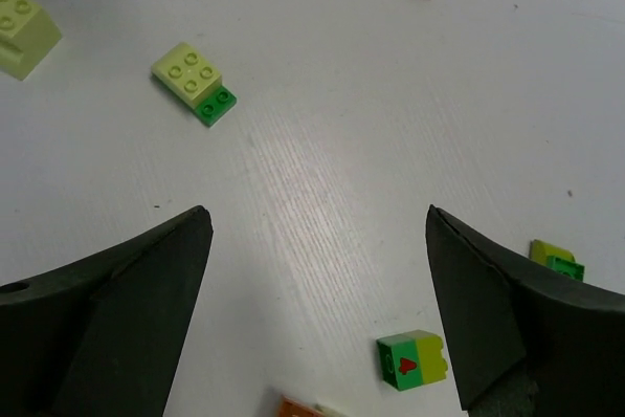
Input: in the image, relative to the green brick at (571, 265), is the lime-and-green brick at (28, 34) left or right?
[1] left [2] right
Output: [1]
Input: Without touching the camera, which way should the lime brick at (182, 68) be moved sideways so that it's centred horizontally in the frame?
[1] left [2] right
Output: [2]
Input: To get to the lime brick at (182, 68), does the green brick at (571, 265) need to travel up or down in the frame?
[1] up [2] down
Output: [1]
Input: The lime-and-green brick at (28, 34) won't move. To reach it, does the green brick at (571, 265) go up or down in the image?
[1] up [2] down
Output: [1]
